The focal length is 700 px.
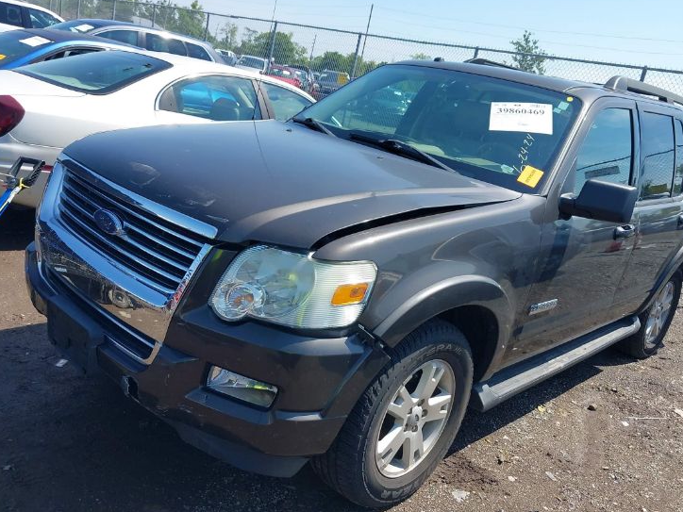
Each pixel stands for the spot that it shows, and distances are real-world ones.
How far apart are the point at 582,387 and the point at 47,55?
5953mm

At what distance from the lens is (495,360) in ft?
10.8

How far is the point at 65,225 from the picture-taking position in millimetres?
3088

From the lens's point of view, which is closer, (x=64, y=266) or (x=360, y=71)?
(x=64, y=266)

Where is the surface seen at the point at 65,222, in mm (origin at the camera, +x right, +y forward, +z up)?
(-1211, 3110, 149)

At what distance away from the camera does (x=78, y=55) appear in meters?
6.54

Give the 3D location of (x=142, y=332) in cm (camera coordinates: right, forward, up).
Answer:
(-74, 263, -29)

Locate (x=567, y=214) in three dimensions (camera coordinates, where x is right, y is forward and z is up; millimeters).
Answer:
(1117, 3422, 205)

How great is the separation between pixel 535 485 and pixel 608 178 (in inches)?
67.8

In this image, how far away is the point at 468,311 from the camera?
3110 millimetres

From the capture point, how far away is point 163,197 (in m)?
2.66

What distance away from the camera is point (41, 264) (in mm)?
3209

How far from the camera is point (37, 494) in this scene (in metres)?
2.79

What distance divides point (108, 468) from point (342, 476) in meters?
1.05

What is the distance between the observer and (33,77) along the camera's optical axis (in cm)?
593

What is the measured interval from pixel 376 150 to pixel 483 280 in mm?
998

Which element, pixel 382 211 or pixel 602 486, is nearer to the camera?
pixel 382 211

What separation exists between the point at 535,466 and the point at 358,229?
1926mm

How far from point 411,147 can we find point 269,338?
1613 millimetres

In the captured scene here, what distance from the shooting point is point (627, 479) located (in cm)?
373

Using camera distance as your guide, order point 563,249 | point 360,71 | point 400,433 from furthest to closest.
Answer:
point 360,71
point 563,249
point 400,433

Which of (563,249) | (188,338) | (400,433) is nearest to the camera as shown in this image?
(188,338)
